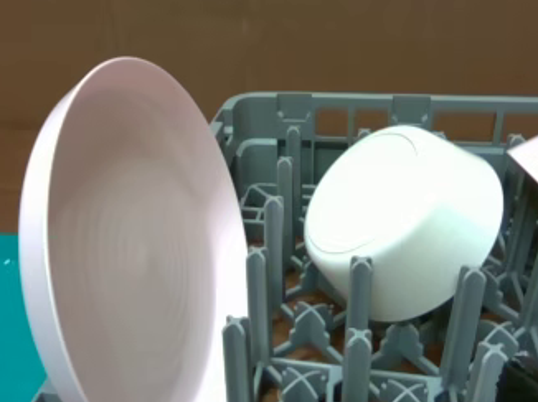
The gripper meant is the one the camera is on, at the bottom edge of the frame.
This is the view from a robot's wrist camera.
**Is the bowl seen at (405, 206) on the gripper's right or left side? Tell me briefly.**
Right!

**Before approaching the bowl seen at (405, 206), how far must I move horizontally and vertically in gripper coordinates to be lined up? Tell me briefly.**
It's 3.3 inches to the right and 2.0 inches down.

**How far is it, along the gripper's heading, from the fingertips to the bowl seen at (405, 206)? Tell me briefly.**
Approx. 6.8 inches.

